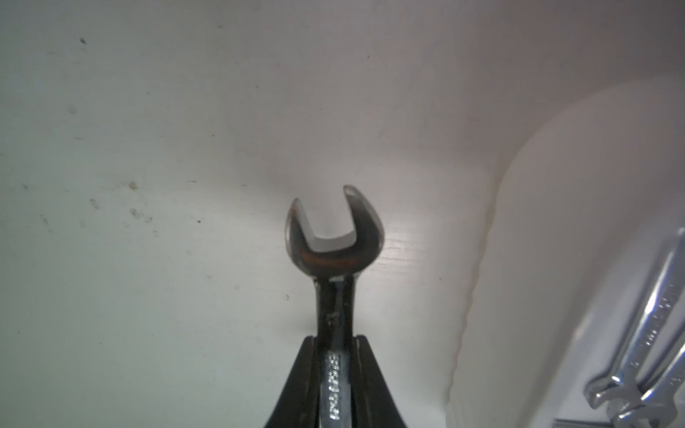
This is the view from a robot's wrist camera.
Q1. What depth would a depth sensor at the camera report for the surface at x=101, y=413? Report lengths in mm.
A1. 215 millimetres.

Q2. Find the depth of the surface at x=153, y=84. Report lengths in mm.
A2. 103 millimetres.

Q3. What's the depth to the surface at x=511, y=70? Report lengths in mm.
A3. 91 millimetres.

Q4. Which is the far one, the surface at x=187, y=340 or the surface at x=452, y=34?
A4. The surface at x=187, y=340.

